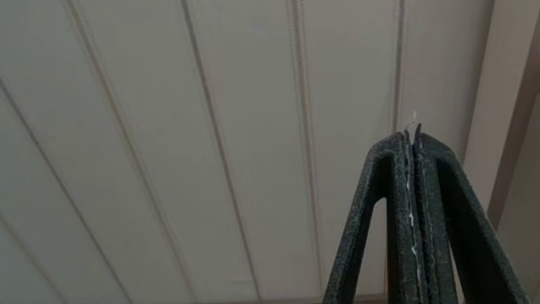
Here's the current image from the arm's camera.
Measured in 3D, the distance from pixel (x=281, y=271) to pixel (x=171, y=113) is 39.8 cm.
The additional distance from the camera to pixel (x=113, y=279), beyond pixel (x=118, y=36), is 36.8 cm.
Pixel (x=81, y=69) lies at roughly 72.7 cm from the camera.
